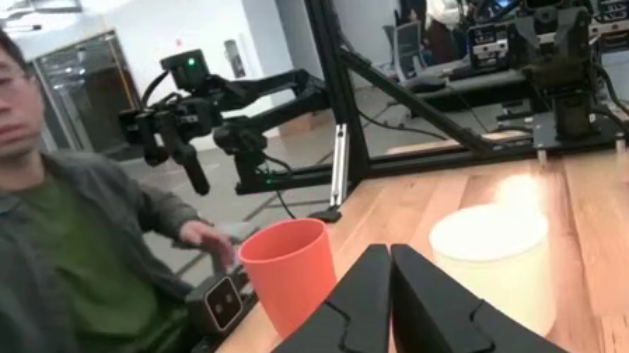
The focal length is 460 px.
| measured depth of the point at <259, 65> (centimetres) | 505.8 |
| depth of the orange-red cup at <287, 272> (centimetres) | 36.2 |
| the point at <247, 17> to the orange-red cup at <287, 272> straight line (centimetres) | 496.6 |
| the point at <573, 135> observed depth (centimetres) | 65.5 |
| the point at <180, 115> camera distance (centimetres) | 72.8 |
| camera-nearest of the point at <247, 17> and the point at <287, 275> | point at <287, 275> |
| viewer distance to the point at <299, 222> (centimetres) | 42.0 |
| the point at <317, 269> observed depth (centimetres) | 37.5 |
